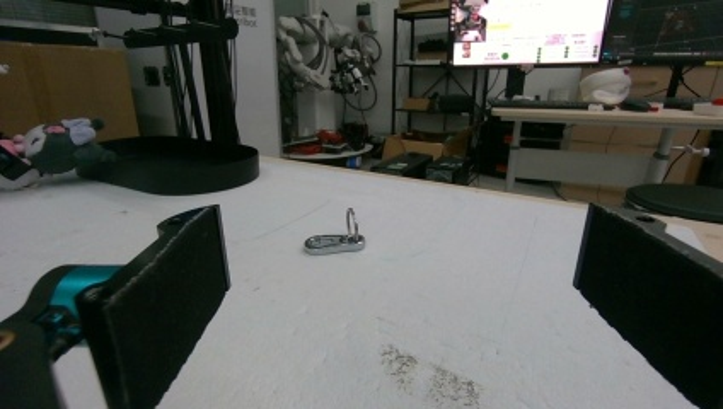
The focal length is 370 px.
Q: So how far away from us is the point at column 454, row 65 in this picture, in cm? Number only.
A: 167.8
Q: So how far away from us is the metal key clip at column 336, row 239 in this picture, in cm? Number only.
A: 30.0
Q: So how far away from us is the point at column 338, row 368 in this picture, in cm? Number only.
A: 17.6
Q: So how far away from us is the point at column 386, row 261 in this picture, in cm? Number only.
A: 27.5
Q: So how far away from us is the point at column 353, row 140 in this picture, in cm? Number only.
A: 326.9
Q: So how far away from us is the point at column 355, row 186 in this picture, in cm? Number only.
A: 45.6
